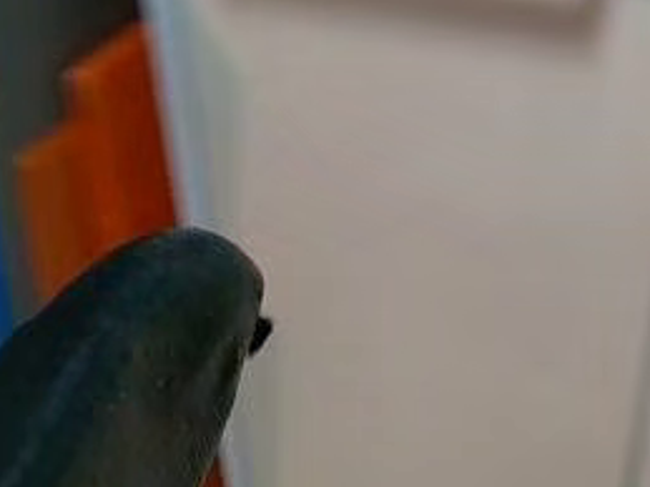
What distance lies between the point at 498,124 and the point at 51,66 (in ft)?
0.787

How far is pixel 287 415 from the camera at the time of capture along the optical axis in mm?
721

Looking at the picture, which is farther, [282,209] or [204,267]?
[282,209]

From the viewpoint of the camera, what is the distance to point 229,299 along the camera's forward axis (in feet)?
0.332

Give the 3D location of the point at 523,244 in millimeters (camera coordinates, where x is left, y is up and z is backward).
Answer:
(-109, -1, -549)

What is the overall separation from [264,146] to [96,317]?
50.3cm

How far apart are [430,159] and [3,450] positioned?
0.483 m

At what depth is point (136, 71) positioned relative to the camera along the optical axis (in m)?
0.605

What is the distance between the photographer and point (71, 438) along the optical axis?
0.069 m

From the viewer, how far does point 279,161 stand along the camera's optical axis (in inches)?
22.91

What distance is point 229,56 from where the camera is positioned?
55.5 centimetres

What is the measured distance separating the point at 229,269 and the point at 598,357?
19.94 inches

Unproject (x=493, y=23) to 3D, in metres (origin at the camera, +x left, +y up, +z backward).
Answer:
(-0.081, 0.106, -0.481)

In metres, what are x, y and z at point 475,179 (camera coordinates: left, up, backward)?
(-0.081, 0.034, -0.536)

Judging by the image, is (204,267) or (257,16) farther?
(257,16)

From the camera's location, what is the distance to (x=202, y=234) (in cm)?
10.2

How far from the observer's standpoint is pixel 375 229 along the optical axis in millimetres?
583

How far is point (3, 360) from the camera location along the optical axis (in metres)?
0.077
